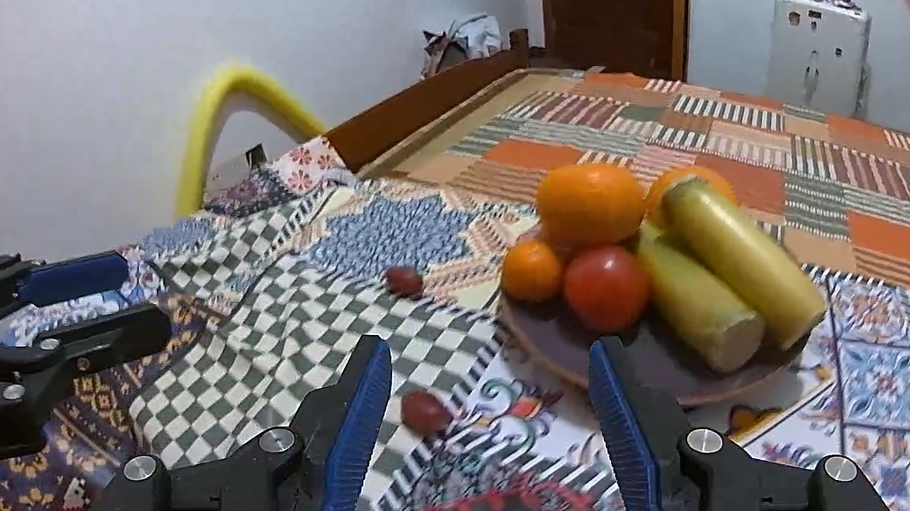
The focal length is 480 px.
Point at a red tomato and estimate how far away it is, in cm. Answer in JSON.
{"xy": [607, 287], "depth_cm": 24.4}
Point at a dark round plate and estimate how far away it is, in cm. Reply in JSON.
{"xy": [563, 355], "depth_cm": 24.3}
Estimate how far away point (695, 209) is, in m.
0.246
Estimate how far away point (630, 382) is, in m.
0.097
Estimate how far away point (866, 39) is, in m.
1.170
